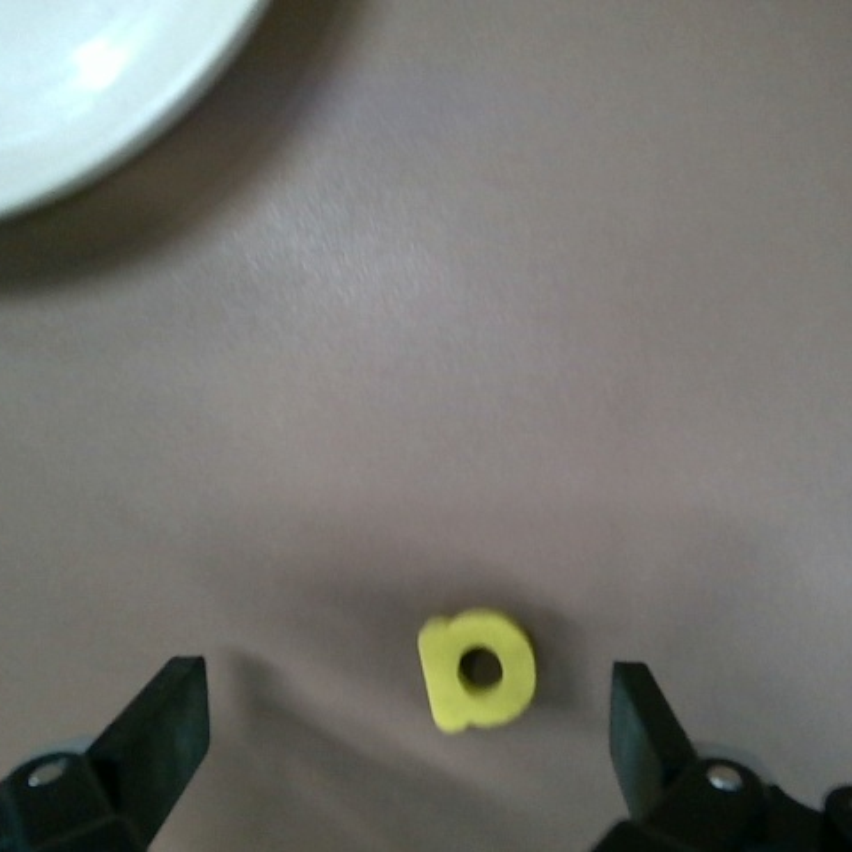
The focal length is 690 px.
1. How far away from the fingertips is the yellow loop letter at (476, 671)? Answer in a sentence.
The yellow loop letter at (476, 671) is located 1.6 centimeters from the end effector's fingertips.
